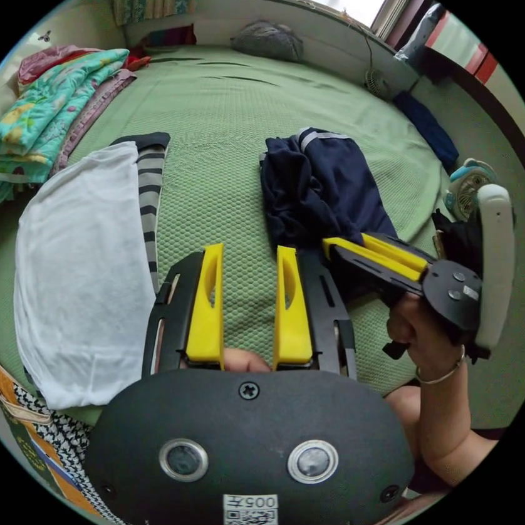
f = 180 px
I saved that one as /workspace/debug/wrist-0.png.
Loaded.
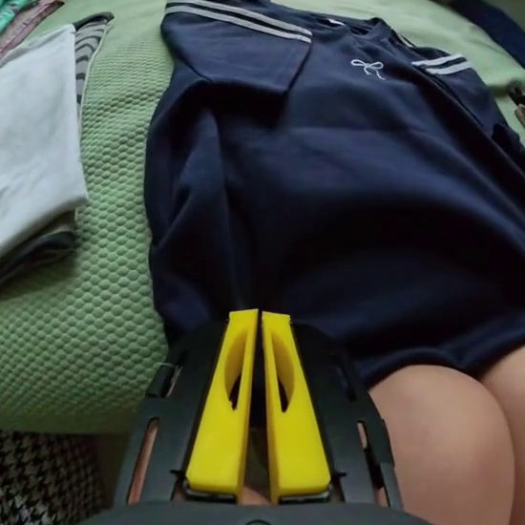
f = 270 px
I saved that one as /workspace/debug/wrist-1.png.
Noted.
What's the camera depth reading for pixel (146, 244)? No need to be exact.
In camera coordinates, pixel (146, 244) has a depth of 18 centimeters.
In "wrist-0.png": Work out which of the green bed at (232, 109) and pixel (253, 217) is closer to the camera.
Comparing the green bed at (232, 109) with pixel (253, 217), the nearer to the camera is pixel (253, 217).
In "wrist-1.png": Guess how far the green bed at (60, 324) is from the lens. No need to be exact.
The depth of the green bed at (60, 324) is 16 centimeters.
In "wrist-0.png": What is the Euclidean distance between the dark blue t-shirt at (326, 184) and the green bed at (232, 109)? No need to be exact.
The distance separating the dark blue t-shirt at (326, 184) and the green bed at (232, 109) is roughly 33 centimeters.
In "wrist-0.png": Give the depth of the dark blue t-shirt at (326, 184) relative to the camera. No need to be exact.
The distance between the camera and the dark blue t-shirt at (326, 184) comes out to 25 centimeters.
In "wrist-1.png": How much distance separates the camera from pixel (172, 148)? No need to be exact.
Pixel (172, 148) lies at roughly 18 centimeters from the camera.
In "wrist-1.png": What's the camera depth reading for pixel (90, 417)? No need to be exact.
Pixel (90, 417) lies at roughly 17 centimeters from the camera.
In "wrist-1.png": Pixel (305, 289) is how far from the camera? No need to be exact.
From where the picture was taken, pixel (305, 289) is about 18 centimeters away.
